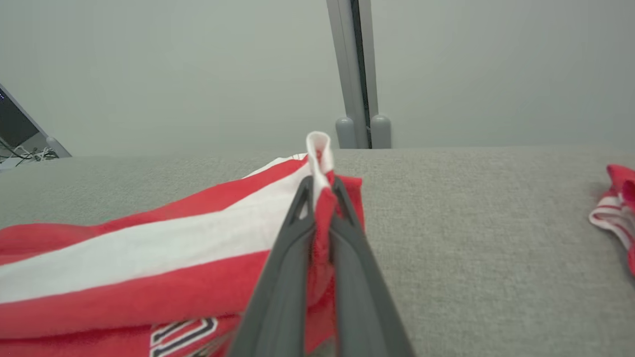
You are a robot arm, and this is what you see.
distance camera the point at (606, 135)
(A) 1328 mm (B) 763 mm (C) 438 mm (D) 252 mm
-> (C)
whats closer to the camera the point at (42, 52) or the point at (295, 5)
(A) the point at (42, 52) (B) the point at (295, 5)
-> (B)
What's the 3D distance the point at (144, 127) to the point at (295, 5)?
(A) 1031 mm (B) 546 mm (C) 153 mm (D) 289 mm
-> (B)
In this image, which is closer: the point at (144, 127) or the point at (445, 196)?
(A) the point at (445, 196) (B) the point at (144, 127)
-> (A)
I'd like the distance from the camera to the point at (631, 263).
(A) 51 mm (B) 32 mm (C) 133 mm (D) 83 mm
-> (C)
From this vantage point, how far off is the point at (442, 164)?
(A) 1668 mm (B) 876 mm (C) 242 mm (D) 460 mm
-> (C)
